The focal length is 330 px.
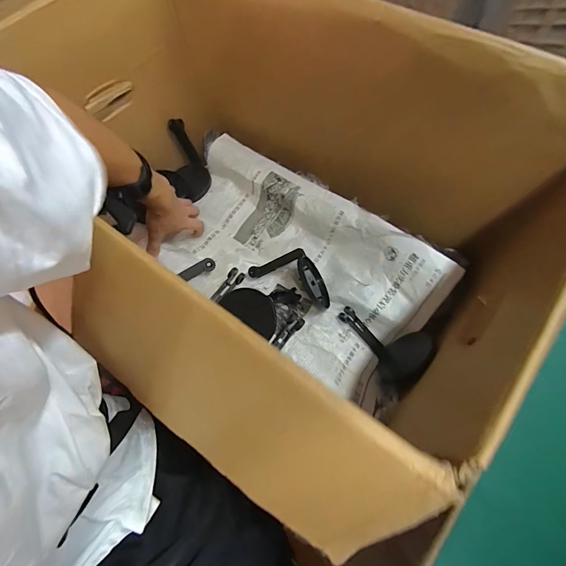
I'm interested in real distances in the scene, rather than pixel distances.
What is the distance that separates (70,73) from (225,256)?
0.360 metres

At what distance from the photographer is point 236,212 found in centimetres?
68.2

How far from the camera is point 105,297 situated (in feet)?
1.019

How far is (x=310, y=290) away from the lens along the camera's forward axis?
574mm

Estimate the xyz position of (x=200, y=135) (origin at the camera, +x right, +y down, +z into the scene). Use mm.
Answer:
(-171, -306, 692)

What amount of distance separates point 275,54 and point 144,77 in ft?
0.736

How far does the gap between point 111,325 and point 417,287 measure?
0.444 meters

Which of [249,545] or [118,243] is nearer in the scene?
[118,243]

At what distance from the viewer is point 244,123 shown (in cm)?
67.5

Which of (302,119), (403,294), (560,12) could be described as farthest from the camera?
(560,12)

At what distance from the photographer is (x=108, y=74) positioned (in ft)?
1.694

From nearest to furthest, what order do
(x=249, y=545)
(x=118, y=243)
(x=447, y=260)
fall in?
(x=118, y=243) < (x=249, y=545) < (x=447, y=260)

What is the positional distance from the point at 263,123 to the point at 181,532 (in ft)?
2.204

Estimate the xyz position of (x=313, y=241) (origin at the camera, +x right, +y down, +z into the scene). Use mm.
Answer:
(59, -79, 641)

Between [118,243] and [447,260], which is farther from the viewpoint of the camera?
[447,260]

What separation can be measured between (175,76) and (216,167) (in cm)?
17.0

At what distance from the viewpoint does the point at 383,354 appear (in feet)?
1.896

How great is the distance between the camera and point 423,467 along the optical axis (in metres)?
0.188

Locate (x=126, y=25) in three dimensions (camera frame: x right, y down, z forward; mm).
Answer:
(-228, -375, 486)

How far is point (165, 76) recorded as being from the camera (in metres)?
0.572

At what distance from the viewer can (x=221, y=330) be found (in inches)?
9.06

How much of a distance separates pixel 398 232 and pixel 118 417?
474 millimetres

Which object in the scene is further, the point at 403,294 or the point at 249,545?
the point at 403,294
